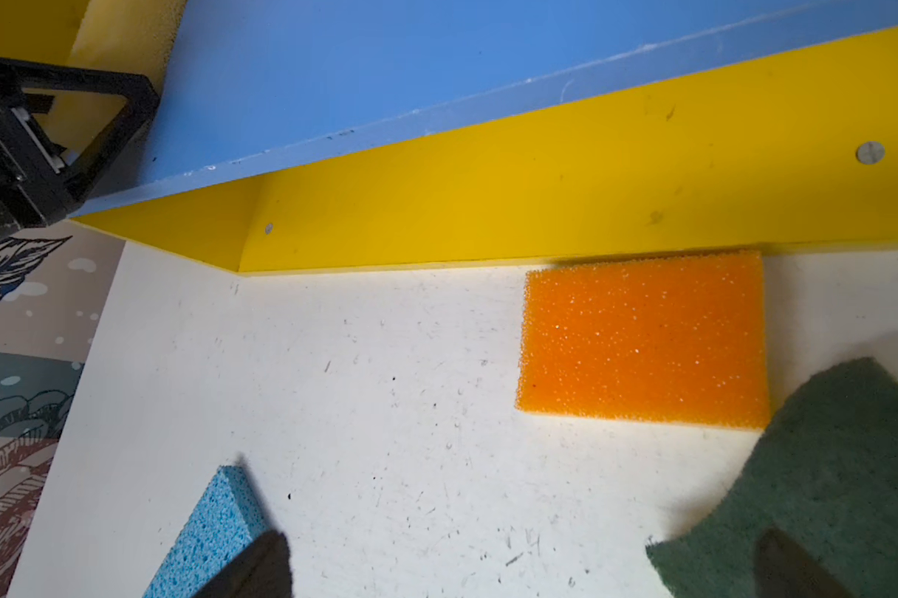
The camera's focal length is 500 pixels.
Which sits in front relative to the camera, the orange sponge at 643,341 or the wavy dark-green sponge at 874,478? the wavy dark-green sponge
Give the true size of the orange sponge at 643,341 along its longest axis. roughly 112 millimetres
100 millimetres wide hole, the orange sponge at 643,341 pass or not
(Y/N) Y
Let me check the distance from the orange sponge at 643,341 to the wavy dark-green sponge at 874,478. roughly 93 millimetres
